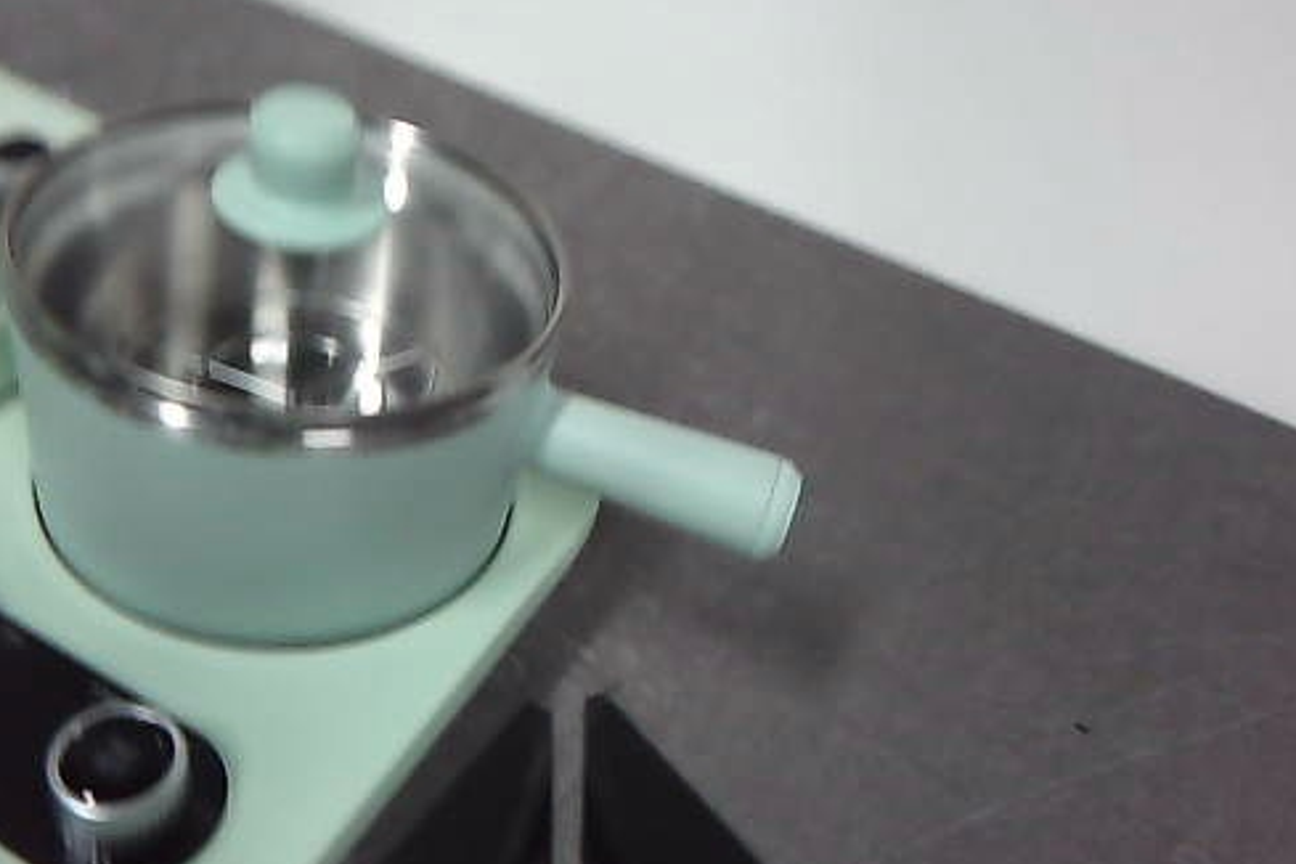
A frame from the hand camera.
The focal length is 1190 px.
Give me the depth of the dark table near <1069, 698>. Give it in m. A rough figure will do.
0.48
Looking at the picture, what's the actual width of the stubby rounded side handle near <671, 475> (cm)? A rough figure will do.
3
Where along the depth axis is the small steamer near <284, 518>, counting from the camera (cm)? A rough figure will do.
31
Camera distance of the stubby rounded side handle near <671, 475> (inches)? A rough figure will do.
14
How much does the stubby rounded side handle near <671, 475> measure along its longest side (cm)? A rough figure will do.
8
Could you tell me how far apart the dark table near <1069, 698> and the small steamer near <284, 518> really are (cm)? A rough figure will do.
33
